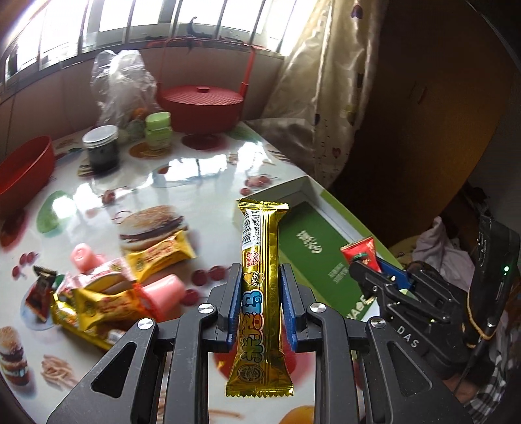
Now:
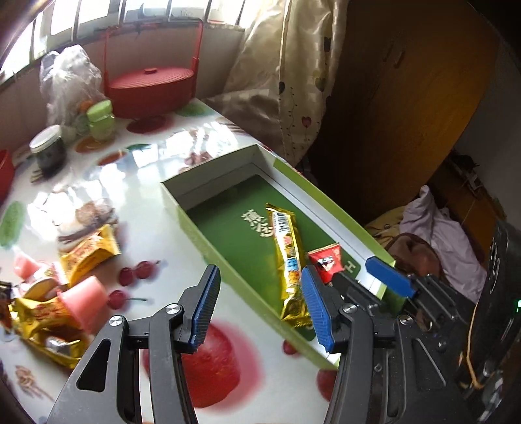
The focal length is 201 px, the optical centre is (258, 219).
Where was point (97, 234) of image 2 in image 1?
[173, 237]
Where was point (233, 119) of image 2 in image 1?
[271, 144]
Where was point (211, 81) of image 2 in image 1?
[251, 104]
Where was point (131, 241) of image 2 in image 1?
[203, 247]
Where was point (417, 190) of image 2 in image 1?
[431, 221]
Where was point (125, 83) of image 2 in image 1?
[180, 97]
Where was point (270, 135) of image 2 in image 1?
[304, 162]
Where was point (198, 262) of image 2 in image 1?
hidden
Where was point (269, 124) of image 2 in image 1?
[303, 152]
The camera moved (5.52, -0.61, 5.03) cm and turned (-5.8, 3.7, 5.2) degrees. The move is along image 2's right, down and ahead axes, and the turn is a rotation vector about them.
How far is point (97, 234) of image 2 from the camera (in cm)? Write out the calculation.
Same point in image 1: (173, 237)
Lens distortion: too large to triangulate
Depth ≈ 15.3 cm
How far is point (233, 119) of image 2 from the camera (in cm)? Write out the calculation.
Same point in image 1: (271, 144)
Lens distortion: too large to triangulate
Depth ≈ 58.9 cm
